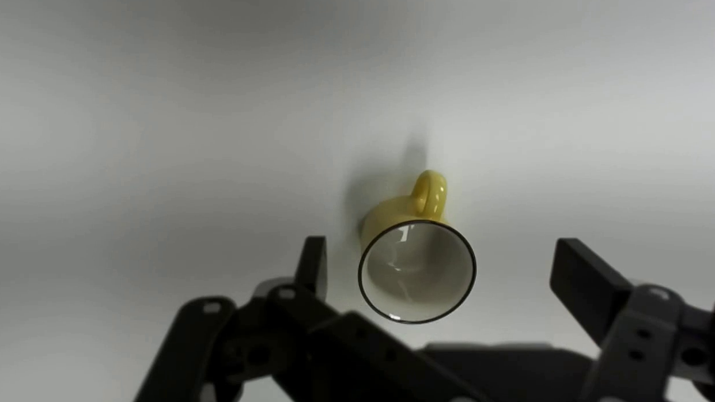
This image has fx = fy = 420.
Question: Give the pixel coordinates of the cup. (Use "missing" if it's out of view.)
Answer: (417, 274)

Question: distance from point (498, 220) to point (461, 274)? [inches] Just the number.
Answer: 3.2

